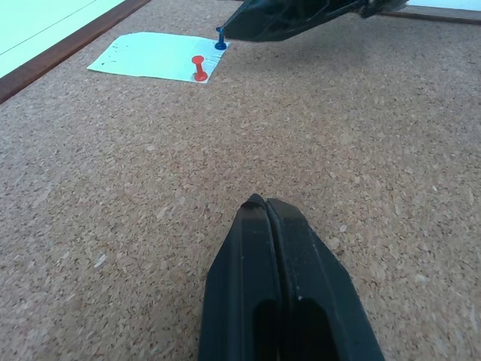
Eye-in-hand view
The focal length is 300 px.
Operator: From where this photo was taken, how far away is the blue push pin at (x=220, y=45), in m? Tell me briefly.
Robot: Somewhere near 0.186 metres.
